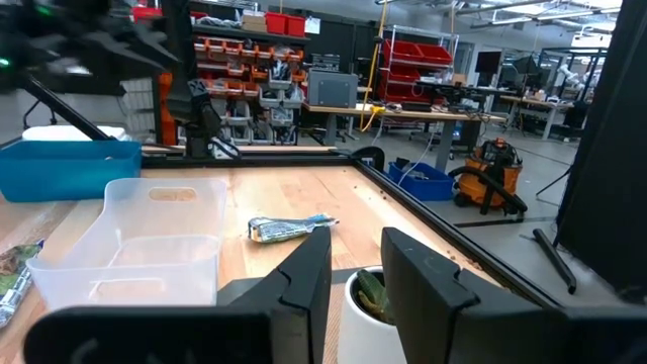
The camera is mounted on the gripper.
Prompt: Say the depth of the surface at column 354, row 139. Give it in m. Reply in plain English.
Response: Roughly 3.709 metres.

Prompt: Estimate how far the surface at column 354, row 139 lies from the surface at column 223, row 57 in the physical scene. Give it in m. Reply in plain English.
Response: Around 1.847 metres.

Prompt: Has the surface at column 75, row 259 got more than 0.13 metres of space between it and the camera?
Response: yes

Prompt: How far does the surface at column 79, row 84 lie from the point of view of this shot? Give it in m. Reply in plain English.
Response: The camera is 0.378 metres from the surface at column 79, row 84.

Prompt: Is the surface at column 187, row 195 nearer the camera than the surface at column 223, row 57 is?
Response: yes

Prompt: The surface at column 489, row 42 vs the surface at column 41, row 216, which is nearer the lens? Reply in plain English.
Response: Looks like the surface at column 41, row 216.

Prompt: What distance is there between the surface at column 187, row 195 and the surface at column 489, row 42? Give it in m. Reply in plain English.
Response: Close to 5.780 metres.

